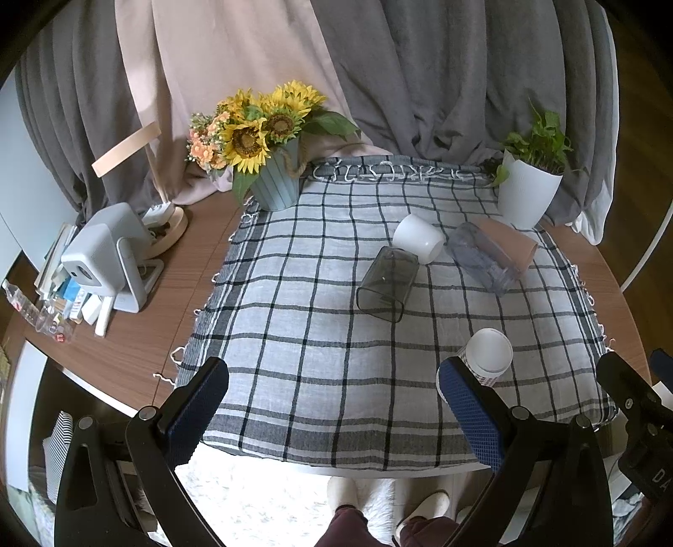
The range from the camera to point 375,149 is 0.592 metres.
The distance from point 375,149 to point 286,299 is 0.457 metres.
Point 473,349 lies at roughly 0.220 metres from the camera.
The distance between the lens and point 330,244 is 0.462 metres.
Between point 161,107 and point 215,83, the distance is 0.202 metres.
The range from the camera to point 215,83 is 0.397 metres.
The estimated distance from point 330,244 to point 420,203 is 0.228 metres.
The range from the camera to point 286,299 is 0.395 metres.
